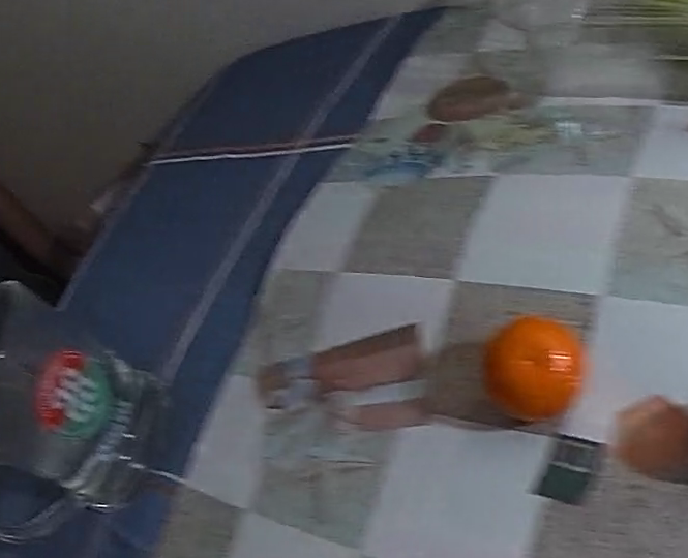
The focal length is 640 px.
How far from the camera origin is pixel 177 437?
0.324 metres

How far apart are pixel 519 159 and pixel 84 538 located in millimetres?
314

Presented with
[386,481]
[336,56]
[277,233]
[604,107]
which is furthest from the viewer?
[336,56]

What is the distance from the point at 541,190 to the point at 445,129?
92 millimetres

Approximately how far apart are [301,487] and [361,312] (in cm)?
8.4

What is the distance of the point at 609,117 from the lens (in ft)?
0.955

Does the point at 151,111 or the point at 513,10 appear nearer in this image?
the point at 513,10

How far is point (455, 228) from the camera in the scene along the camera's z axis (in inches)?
11.45

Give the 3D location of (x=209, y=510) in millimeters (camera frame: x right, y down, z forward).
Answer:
(-68, 105, 283)

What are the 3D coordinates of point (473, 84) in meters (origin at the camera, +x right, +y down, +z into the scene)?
(0.072, -0.119, 0.367)

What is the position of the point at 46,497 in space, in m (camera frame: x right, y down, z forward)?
(-0.201, 0.126, 0.364)

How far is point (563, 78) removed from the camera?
0.329 meters

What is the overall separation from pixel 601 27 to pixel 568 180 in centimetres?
7.7

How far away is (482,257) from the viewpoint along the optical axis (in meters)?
0.272

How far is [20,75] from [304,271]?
0.771 m

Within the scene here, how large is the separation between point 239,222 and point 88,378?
0.153 metres

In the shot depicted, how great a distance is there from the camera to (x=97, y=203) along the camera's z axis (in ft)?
2.814

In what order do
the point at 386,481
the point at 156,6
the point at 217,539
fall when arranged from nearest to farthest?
1. the point at 386,481
2. the point at 217,539
3. the point at 156,6

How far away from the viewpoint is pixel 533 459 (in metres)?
0.211

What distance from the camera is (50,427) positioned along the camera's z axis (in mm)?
277

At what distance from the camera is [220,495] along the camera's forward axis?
0.932ft

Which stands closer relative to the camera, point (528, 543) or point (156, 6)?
point (528, 543)
